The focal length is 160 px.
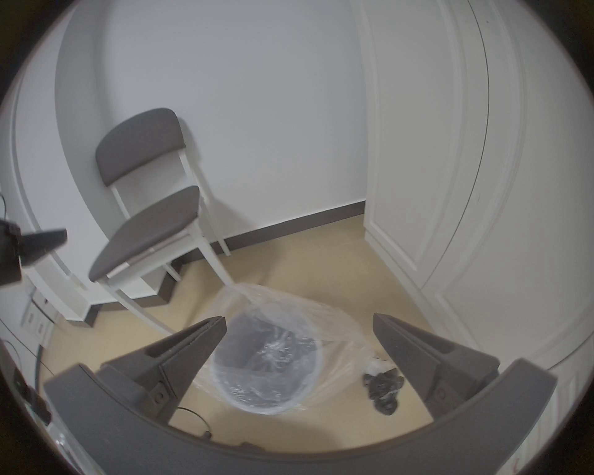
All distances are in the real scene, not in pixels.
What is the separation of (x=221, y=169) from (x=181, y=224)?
16.59 inches

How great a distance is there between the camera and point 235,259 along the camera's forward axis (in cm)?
83.6

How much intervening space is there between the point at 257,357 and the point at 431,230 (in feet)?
1.814

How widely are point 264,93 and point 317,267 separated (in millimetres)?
764

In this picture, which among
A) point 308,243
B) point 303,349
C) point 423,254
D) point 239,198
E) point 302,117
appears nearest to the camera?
point 303,349

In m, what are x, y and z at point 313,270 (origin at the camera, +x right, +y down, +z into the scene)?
(0.073, 0.146, 0.705)

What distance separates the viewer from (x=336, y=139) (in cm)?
66.2

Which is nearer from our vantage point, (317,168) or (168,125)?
(168,125)

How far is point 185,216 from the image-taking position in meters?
0.324

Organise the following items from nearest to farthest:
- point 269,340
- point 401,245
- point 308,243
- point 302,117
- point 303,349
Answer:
point 303,349 → point 269,340 → point 401,245 → point 302,117 → point 308,243

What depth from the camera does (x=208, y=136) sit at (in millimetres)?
533

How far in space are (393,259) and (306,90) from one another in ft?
2.538

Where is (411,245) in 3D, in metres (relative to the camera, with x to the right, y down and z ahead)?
(0.369, 0.025, 0.448)

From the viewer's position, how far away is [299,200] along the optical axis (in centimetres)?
82.0

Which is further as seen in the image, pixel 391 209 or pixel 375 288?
pixel 375 288

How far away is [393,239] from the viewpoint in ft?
1.797

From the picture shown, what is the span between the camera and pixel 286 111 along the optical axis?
0.549 meters

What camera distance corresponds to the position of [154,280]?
1.970 ft

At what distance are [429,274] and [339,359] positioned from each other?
0.366m

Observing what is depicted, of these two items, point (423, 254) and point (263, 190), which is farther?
point (263, 190)

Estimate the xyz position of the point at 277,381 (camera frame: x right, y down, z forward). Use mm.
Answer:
(-35, 261, 229)

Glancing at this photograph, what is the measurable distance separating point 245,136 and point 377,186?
560 millimetres

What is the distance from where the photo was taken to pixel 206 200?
693 millimetres
